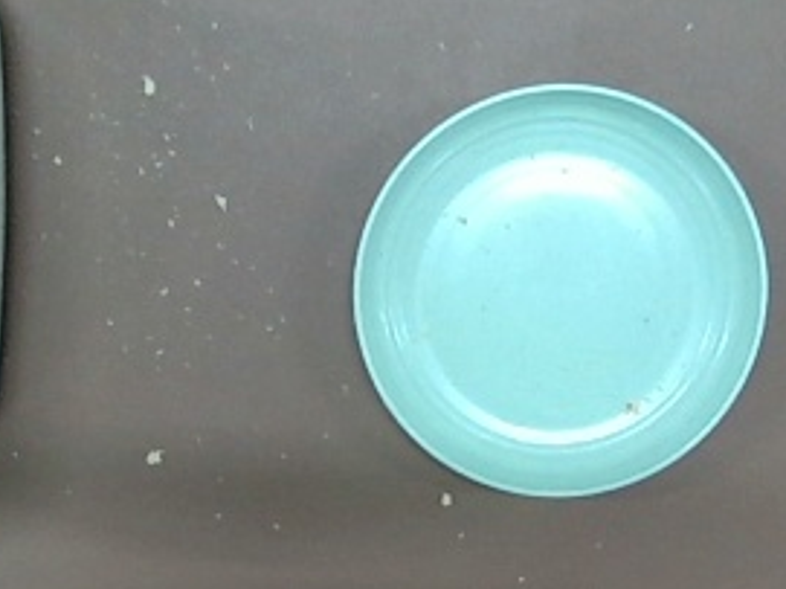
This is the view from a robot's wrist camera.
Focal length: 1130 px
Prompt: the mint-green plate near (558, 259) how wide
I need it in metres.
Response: Roughly 0.199 m

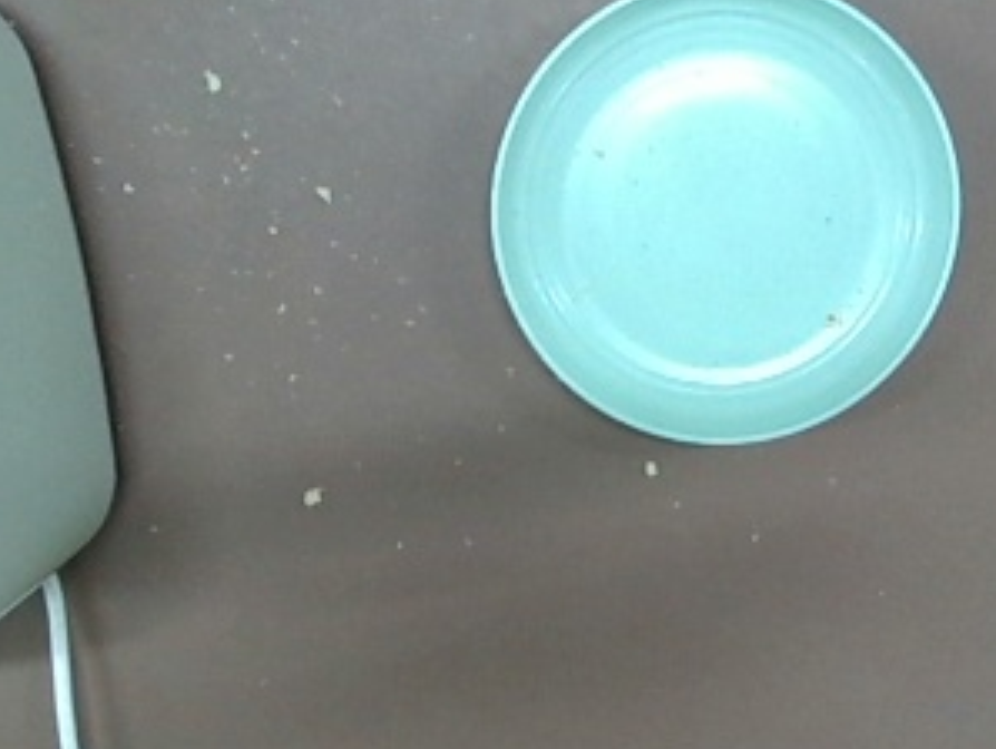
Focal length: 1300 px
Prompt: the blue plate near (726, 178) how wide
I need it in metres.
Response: Roughly 0.199 m

